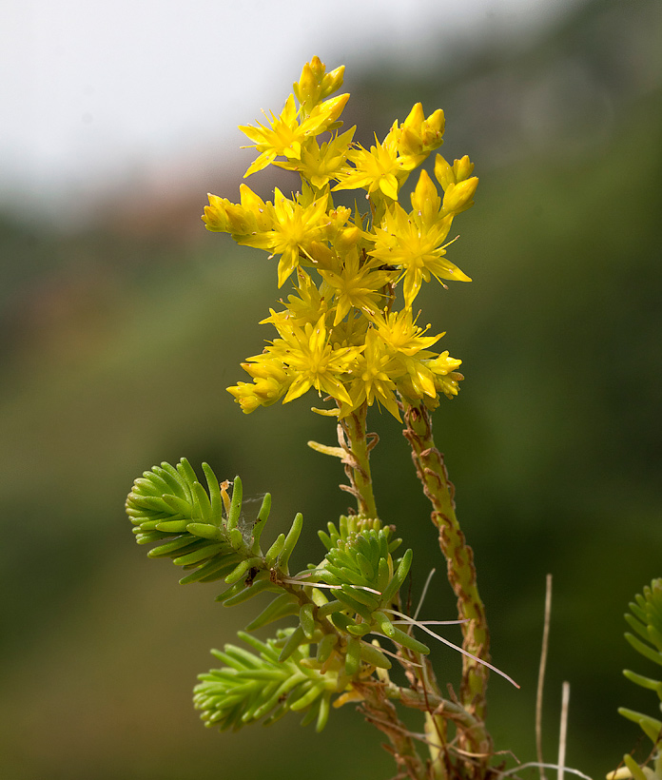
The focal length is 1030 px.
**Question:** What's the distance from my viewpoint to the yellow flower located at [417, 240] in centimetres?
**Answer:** 15.5

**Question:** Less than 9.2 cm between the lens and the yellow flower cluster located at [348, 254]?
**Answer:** No.

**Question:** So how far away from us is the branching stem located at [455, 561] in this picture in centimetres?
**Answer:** 17.1

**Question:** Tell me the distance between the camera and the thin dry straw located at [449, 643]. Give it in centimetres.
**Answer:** 16.4

